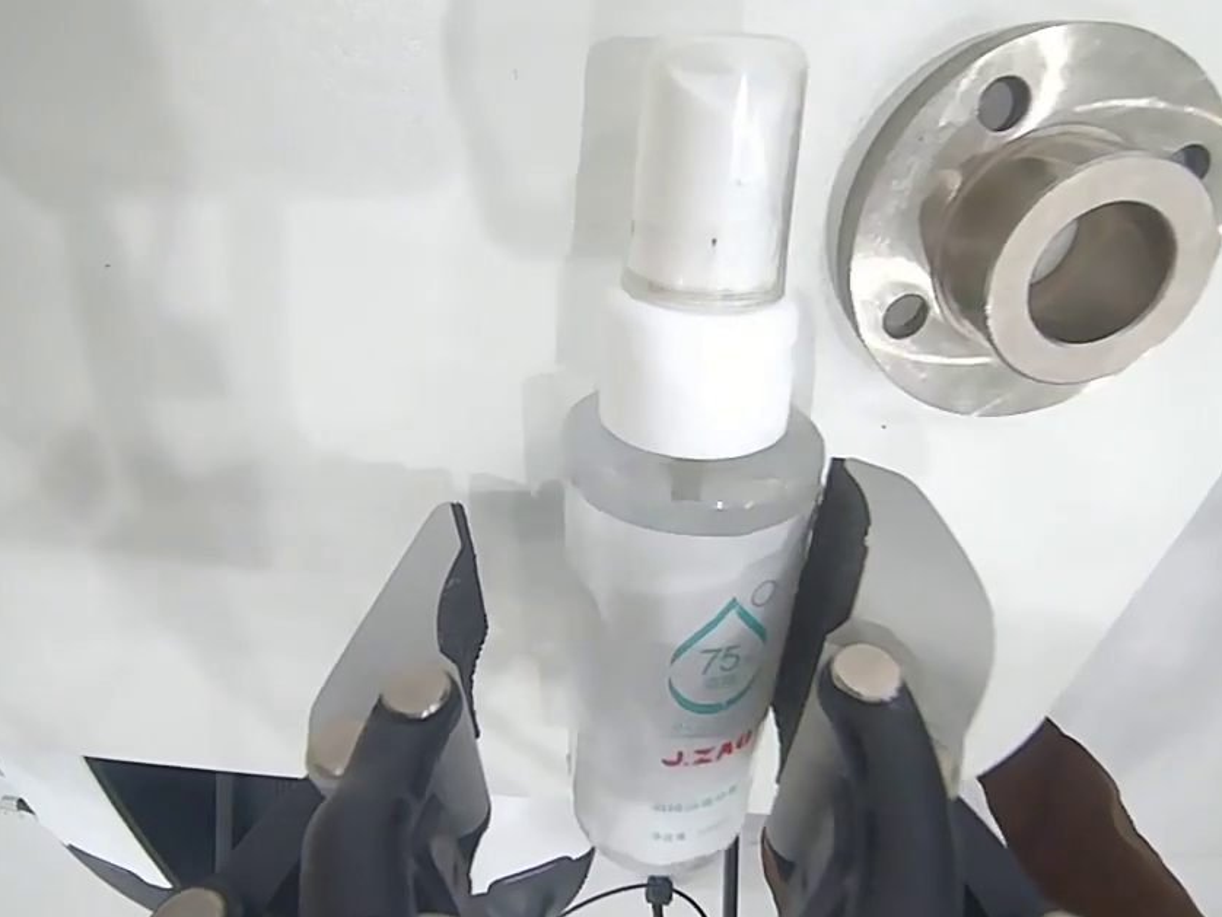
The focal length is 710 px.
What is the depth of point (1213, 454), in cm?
12.8
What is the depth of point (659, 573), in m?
0.10
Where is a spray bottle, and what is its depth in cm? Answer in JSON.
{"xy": [693, 464], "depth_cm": 9.3}
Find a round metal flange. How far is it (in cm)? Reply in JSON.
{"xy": [1037, 207], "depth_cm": 8.1}
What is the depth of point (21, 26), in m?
0.09
